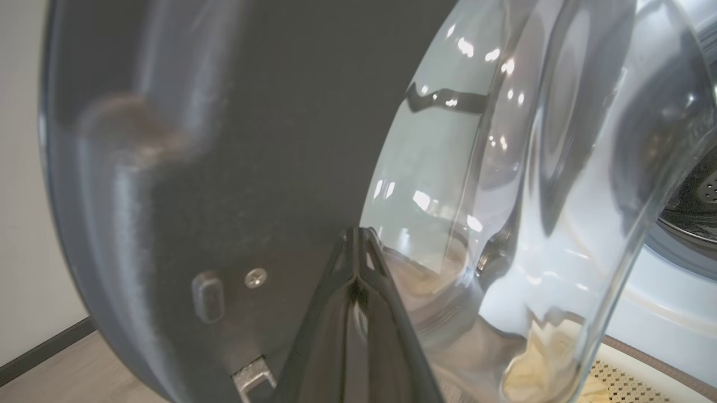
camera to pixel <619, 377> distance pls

approximately 0.418 m

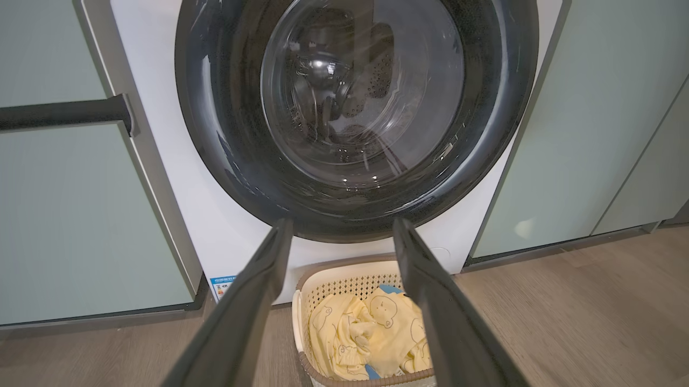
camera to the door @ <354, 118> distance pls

approximately 0.421 m

